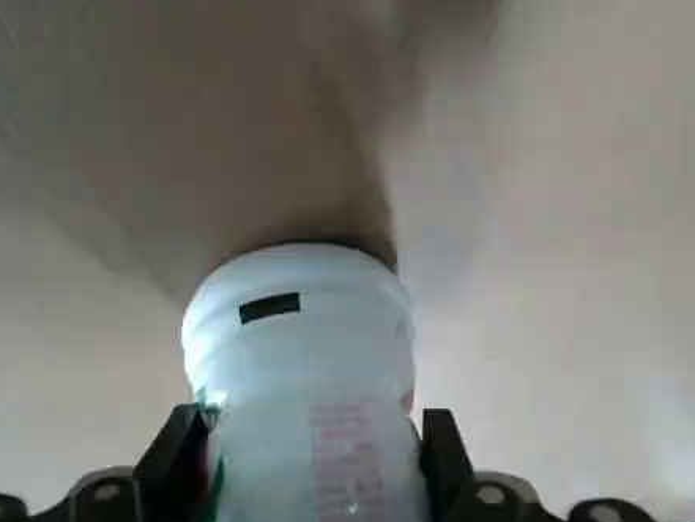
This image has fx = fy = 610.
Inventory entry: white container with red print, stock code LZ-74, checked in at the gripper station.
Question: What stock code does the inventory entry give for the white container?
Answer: The stock code given is LZ-74.

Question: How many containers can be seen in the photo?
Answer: Just one

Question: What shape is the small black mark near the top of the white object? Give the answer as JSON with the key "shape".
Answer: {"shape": "rectangle"}

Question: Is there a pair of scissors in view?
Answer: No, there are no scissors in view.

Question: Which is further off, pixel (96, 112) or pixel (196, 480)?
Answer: pixel (196, 480)

